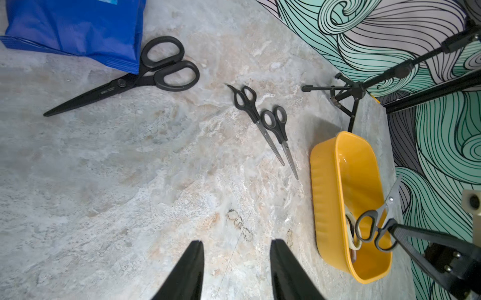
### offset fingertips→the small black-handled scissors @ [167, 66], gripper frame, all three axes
Left: 9.4cm, up: 8.3cm and forward: 19.2cm.

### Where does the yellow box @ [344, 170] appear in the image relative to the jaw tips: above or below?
Above.

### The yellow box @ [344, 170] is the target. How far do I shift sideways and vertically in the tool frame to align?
Right: 26.3cm and down: 13.4cm.

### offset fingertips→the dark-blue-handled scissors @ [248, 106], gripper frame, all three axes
Right: 1.9cm, up: 2.4cm and forward: 22.9cm.

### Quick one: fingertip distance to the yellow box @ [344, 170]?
Roughly 41.2cm.

